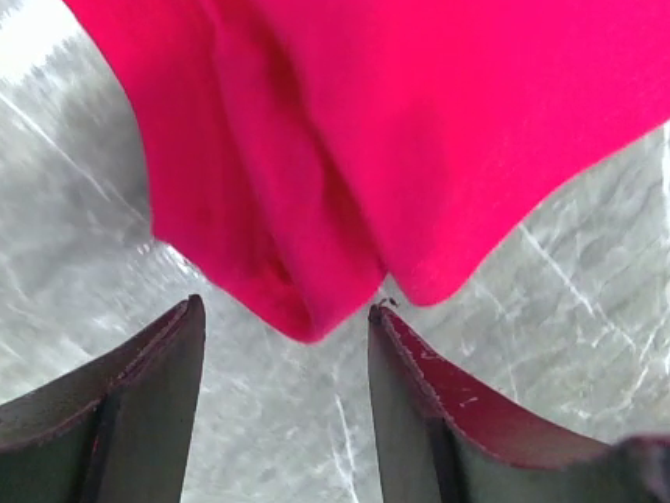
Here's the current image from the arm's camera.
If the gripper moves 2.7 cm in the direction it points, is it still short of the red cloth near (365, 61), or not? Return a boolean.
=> True
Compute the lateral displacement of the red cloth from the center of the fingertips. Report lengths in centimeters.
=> Right by 2.0 cm
